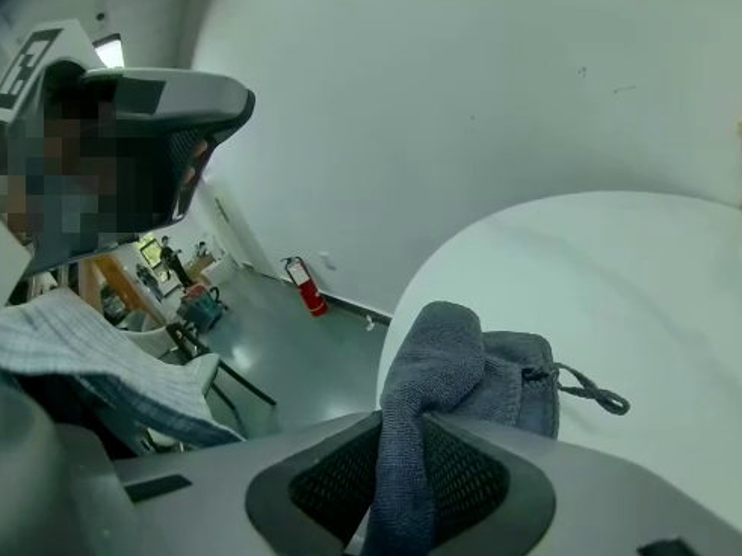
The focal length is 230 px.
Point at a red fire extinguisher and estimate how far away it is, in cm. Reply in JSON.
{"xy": [296, 269], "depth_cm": 144.7}
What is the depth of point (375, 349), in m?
1.27
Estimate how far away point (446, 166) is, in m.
0.54
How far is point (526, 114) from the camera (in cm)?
34.8
